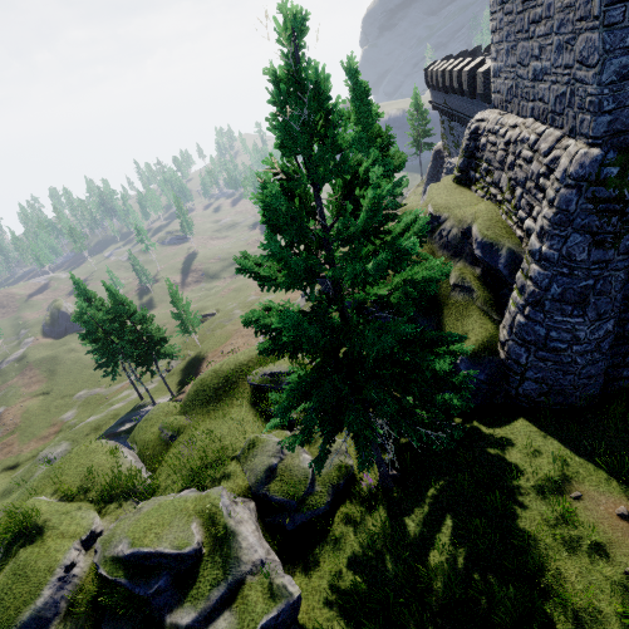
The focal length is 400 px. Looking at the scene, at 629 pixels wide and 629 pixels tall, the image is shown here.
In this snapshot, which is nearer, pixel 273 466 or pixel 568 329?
pixel 568 329

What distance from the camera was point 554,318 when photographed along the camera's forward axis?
1202cm

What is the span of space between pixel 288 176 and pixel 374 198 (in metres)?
1.89

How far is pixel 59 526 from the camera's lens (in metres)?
13.0

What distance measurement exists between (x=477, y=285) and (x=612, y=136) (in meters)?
6.67

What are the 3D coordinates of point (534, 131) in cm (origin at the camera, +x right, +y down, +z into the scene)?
(772, -639, 1396)

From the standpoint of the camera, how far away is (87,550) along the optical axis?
1259 centimetres

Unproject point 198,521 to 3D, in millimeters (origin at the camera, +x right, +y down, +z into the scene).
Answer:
(-3252, 5890, 11336)

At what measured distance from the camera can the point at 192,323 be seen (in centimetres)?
5230

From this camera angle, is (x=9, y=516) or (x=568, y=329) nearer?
(x=568, y=329)

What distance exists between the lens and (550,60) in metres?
12.5

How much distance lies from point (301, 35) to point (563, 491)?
12288 millimetres

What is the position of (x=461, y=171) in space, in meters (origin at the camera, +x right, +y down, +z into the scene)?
(7.38, -7.11, 20.04)

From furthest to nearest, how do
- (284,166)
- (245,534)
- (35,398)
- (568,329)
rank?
(35,398) → (568,329) → (245,534) → (284,166)

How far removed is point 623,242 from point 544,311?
2749 millimetres

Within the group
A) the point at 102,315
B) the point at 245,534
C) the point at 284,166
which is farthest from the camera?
the point at 102,315

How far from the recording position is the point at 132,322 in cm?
3929

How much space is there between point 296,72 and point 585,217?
8.74 meters

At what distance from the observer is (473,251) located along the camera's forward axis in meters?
16.7

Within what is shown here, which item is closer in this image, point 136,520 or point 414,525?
point 414,525

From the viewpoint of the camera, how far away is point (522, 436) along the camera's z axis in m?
12.5

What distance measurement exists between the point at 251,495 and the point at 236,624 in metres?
3.96

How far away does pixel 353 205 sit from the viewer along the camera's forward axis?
863 centimetres
